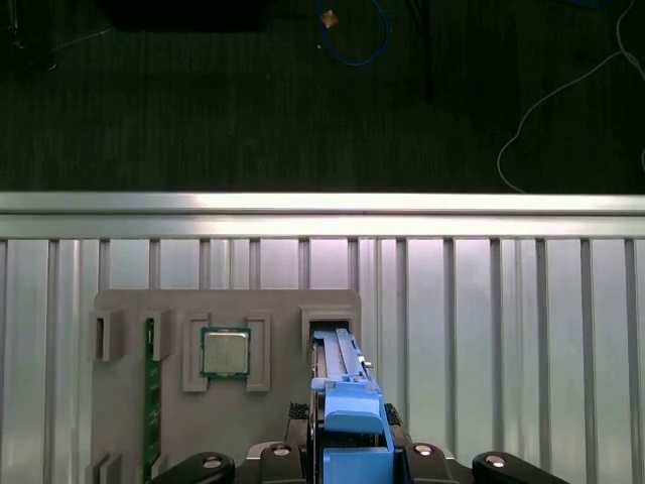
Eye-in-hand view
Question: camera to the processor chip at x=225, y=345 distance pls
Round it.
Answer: 30 centimeters

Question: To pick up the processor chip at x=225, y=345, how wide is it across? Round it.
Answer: 3 centimeters

